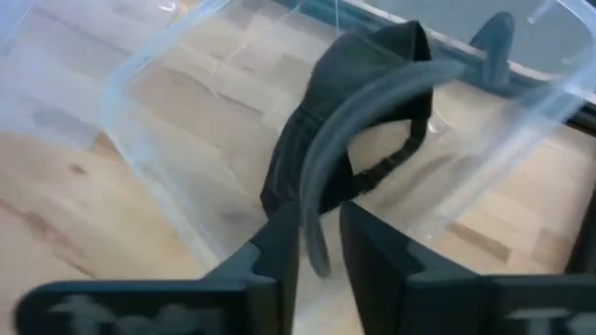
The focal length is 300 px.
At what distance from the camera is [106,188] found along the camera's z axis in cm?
32.6

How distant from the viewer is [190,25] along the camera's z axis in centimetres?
35.6

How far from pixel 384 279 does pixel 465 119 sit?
308 mm

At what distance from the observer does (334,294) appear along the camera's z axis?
293 millimetres

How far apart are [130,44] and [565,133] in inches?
19.37

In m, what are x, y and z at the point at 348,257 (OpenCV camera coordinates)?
(0.016, 0.028, 0.093)

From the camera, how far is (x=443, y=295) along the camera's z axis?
0.045m

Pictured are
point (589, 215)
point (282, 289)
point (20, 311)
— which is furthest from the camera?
point (589, 215)

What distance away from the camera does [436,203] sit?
304 millimetres

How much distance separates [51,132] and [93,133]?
5.1cm

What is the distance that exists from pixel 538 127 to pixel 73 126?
0.509 m

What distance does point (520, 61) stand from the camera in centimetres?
32.8

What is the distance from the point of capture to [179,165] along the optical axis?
12.88 inches

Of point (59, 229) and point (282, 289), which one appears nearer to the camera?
point (282, 289)

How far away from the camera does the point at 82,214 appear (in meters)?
0.321

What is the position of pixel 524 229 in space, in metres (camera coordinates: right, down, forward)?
(0.224, 0.060, 0.295)

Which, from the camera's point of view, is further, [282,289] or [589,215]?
[589,215]
